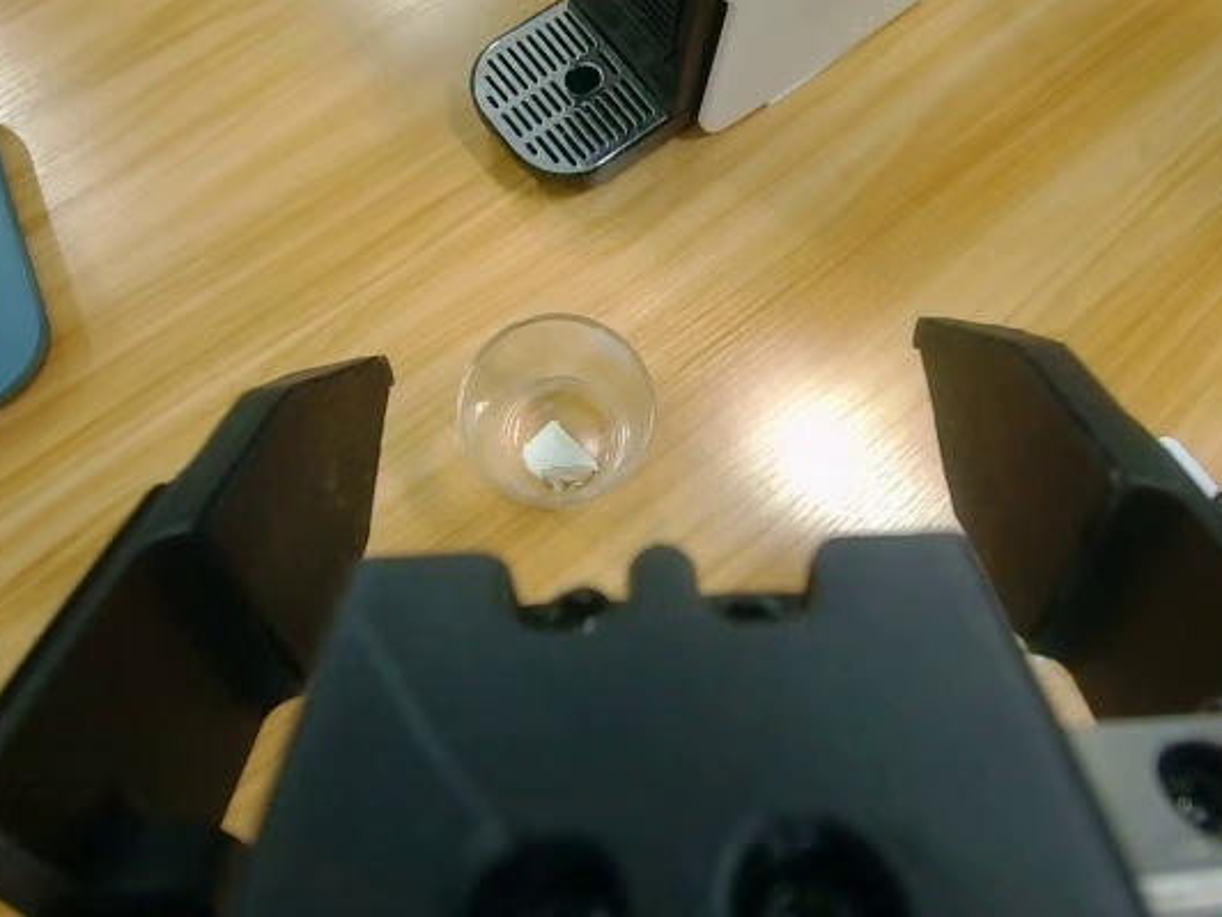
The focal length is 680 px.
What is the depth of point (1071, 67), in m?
0.40
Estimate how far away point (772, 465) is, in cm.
33.6
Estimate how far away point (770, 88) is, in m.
0.36
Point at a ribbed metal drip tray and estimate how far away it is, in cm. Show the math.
Pixel: (559, 90)
Edges: (508, 33), (611, 159)
Span in the image = sqrt((611 - 508)**2 + (159 - 33)**2) = 163 px
True span ~ 8.3 cm
Distance from the camera = focal length * true span / span in the image = 680 * 8.3 / 163 = 34.6 cm
